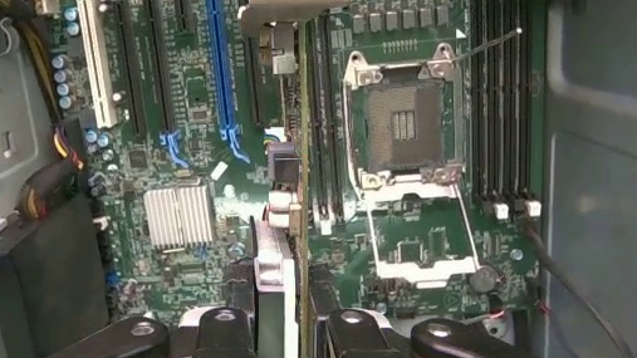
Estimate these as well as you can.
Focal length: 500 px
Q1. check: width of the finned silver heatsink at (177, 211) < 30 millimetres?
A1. No

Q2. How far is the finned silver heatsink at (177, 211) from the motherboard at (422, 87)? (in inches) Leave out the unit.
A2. 7.3

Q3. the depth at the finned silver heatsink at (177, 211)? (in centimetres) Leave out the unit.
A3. 34.6

